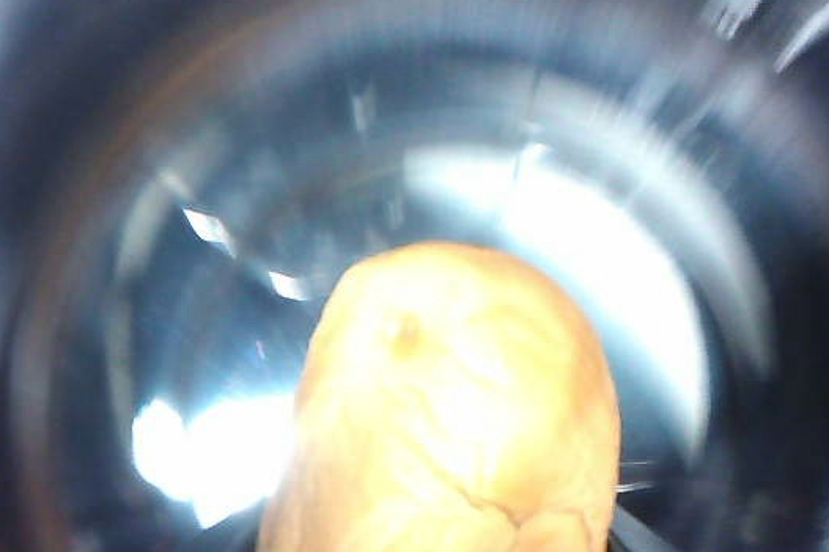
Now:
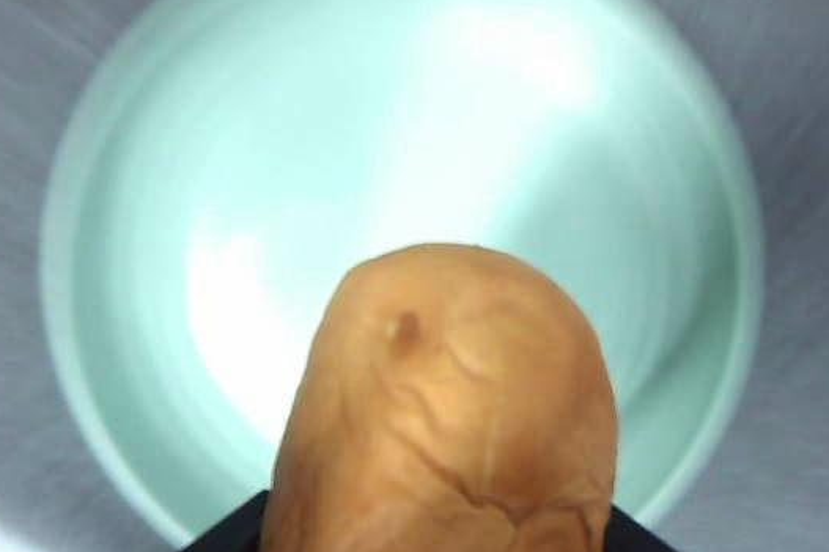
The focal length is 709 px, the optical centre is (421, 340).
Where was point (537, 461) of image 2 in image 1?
moved
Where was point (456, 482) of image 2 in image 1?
moved
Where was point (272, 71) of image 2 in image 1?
out of view
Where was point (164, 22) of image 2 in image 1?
out of view
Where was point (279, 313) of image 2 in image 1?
out of view
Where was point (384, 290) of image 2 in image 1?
moved
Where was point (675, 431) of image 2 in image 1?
out of view
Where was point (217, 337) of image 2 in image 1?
out of view
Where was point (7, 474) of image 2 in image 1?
out of view
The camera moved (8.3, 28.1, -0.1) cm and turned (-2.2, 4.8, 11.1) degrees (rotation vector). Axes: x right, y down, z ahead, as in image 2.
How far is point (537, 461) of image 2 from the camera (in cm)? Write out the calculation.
Match in image 1: it moved, so can't triangulate
Depth ≈ 9.5 cm
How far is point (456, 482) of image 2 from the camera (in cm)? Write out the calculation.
Match in image 1: it moved, so can't triangulate
Depth ≈ 9.2 cm
